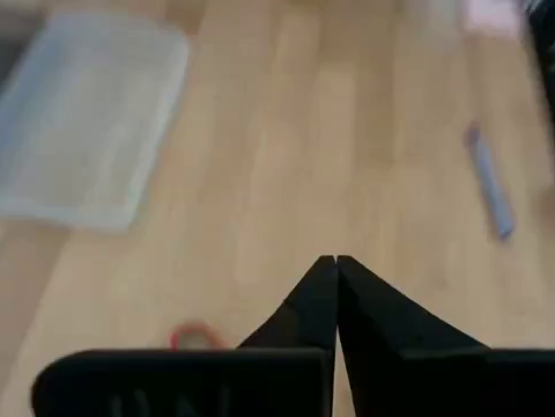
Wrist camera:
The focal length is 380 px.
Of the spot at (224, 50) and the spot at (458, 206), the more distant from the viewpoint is the spot at (224, 50).
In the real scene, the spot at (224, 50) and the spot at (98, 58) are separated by 0.135 m, point to point.
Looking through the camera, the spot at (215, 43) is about 0.438 m away.
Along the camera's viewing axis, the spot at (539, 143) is 0.417 m out.
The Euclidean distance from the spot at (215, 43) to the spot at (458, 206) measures 0.324 m.
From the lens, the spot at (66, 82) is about 0.392 m away.
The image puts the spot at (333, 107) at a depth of 0.411 m.
